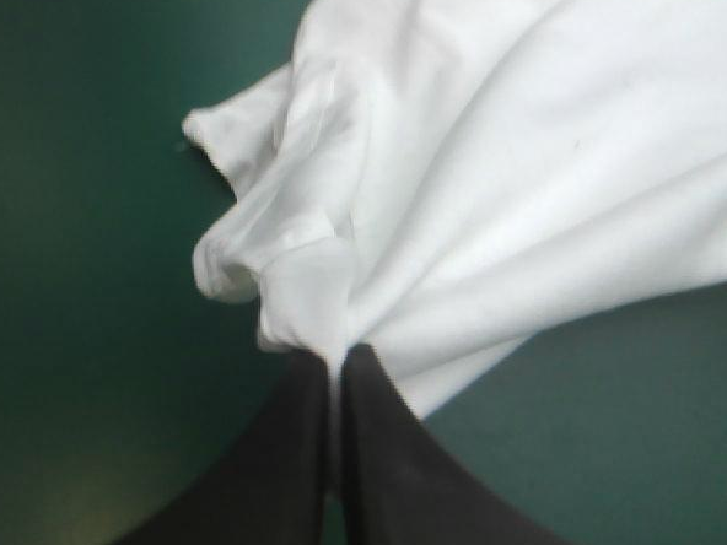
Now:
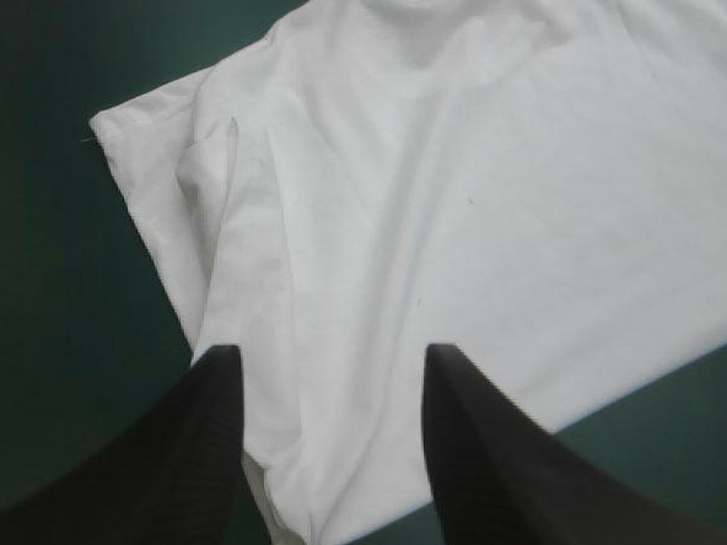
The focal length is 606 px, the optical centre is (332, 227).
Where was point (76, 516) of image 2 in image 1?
on the gripper
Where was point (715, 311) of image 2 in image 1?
out of view
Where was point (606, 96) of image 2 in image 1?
out of view
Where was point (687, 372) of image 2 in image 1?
out of view
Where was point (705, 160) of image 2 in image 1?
out of view
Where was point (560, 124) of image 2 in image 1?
out of view
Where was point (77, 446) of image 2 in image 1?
out of view
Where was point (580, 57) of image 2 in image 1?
out of view
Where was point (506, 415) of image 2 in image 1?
on the gripper
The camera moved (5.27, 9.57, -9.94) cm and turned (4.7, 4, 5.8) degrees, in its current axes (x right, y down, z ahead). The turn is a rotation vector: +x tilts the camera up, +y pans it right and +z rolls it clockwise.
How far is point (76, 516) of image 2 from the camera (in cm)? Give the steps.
Same point in image 1: it moves with the camera, so can't triangulate
Estimated depth ≈ 6.4 cm
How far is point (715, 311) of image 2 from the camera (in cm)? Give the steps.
Same point in image 1: out of view, so can't triangulate
Estimated depth ≈ 39.2 cm
